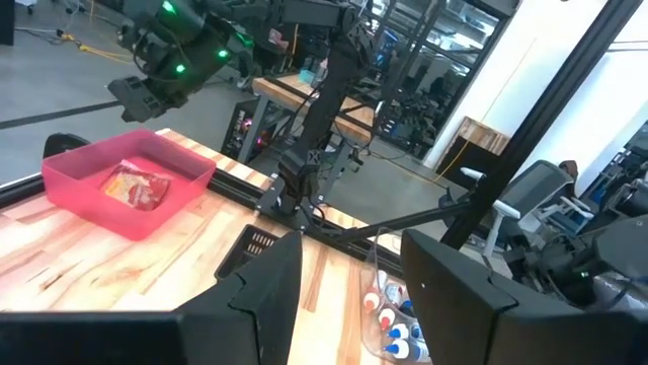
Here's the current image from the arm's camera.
The photo places the spot at pixel column 432, row 99 at a depth of 15.1 feet.
The camera sees the spot at pixel column 23, row 298 at a depth of 1.3 feet.
Measured in 3D, the distance from the spot at pixel column 73, row 113 to the spot at pixel column 442, row 149 is 14.1 feet.
Measured in 3D, the distance from the spot at pixel column 463, row 37 to the spot at pixel column 213, row 96 is 10.9 feet.
